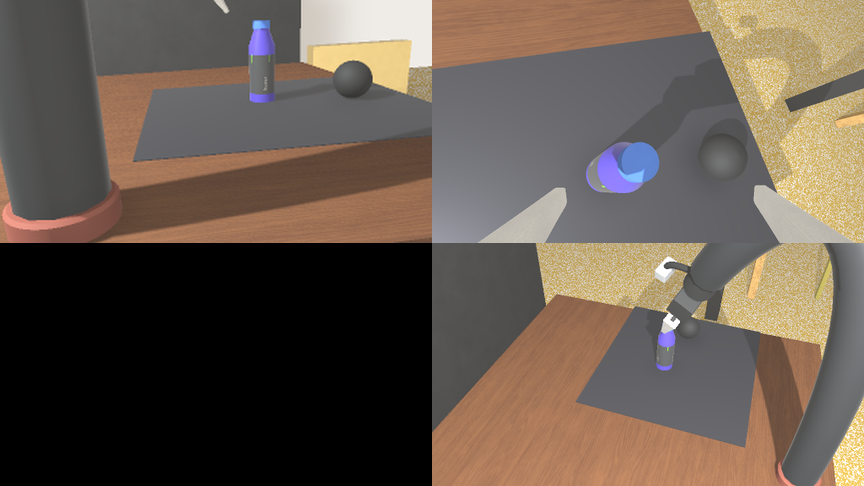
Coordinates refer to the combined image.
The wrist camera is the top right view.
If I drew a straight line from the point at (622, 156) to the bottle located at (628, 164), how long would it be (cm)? Around 0.7 cm.
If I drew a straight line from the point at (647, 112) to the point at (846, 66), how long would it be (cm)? Around 231.8 cm.
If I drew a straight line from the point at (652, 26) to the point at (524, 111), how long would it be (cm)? Around 23.7 cm.
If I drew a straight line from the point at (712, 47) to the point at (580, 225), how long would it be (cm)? Around 35.2 cm.
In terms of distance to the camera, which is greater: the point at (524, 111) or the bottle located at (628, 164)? The point at (524, 111).
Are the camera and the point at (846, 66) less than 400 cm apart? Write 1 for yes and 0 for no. 1
